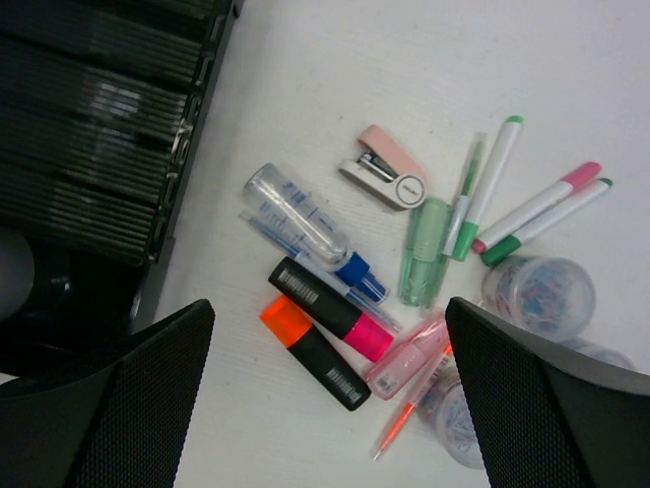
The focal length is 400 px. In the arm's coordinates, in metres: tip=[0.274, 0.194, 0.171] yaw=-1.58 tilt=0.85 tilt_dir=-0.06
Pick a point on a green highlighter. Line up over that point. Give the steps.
Green highlighter: at (425, 263)
Going straight down, the gripper lands at: (319, 268)
Error right in the image ≈ 0.081 m
Error up in the image ≈ 0.004 m
Image right, in the arm's axes = (cos(yaw), sin(yaw)) = (cos(-1.58), sin(-1.58)) = (-0.009, -1.000)
Image up, in the arm's axes = (-sin(yaw), cos(yaw)) = (1.000, -0.009)
Move = error right × image right + error up × image up = 0.081 × (-0.009, -1.000) + 0.004 × (1.000, -0.009) = (0.003, -0.081) m
Goal = tip + move = (0.274, 0.194) + (0.003, -0.081) = (0.277, 0.113) m
Distance to move = √(0.003² + (-0.081)²) = 0.081 m
Lined up before the move (within 0.02 m)? 0.081 ≥ 0.02, so no
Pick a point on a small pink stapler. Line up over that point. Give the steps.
Small pink stapler: at (384, 170)
Going straight down, the gripper lands at: (319, 268)
Error right in the image ≈ 0.046 m
Error up in the image ≈ 0.072 m
Image right, in the arm's axes = (cos(yaw), sin(yaw)) = (cos(-1.58), sin(-1.58)) = (-0.009, -1.000)
Image up, in the arm's axes = (-sin(yaw), cos(yaw)) = (1.000, -0.009)
Move = error right × image right + error up × image up = 0.046 × (-0.009, -1.000) + 0.072 × (1.000, -0.009) = (0.072, -0.047) m
Goal = tip + move = (0.274, 0.194) + (0.072, -0.047) = (0.346, 0.147) m
Distance to move = √(0.072² + (-0.047)²) = 0.086 m
Lined up before the move (within 0.02 m)? 0.086 ≥ 0.02, so no
